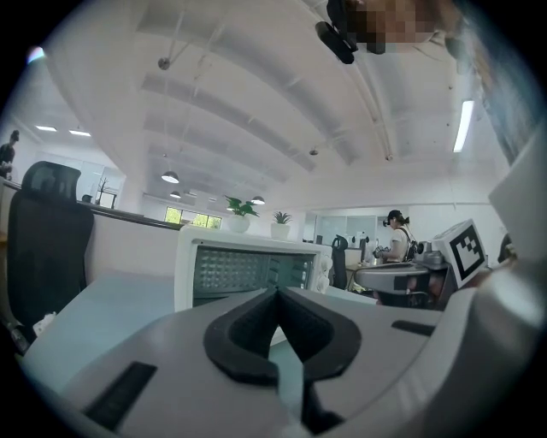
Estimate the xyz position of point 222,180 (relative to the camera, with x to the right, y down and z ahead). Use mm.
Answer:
(-2049, -1651, 4711)

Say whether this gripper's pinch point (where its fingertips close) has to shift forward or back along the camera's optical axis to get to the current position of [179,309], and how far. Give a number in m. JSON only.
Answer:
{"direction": "forward", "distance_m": 0.042}

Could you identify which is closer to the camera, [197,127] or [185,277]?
[185,277]

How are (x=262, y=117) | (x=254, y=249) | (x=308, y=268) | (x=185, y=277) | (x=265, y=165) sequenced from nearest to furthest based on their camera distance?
(x=185, y=277), (x=254, y=249), (x=308, y=268), (x=262, y=117), (x=265, y=165)

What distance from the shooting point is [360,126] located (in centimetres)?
210.9

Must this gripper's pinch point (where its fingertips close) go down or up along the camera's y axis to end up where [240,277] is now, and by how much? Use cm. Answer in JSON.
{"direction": "down", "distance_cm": 16.3}

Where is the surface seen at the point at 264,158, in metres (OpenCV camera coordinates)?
(-0.335, -2.011, 3.829)

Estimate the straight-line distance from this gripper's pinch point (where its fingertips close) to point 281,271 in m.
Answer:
0.38

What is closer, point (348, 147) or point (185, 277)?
point (185, 277)

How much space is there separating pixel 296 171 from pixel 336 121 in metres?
2.25

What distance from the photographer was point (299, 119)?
7.861ft

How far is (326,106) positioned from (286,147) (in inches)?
62.36

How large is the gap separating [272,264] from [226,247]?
0.34 metres

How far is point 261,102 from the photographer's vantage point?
2099 millimetres

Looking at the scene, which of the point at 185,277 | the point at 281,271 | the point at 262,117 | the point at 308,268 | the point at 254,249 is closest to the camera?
the point at 185,277

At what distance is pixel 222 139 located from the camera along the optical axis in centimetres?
306.9

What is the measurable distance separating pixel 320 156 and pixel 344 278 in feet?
11.05

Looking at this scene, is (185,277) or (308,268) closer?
(185,277)

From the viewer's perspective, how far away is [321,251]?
369 millimetres

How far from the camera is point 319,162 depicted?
3.69m

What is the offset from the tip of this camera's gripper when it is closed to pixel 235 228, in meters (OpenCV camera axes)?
(-0.113, -0.036, 0.224)

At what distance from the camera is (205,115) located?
7.619 feet

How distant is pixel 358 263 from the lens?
6.110 feet

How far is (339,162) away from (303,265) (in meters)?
4.07

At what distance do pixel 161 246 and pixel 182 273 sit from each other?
490 millimetres

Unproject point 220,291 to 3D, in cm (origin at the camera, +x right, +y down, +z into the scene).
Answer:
(-19.6, 25.0, 41.5)

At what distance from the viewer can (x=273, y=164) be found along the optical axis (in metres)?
4.07
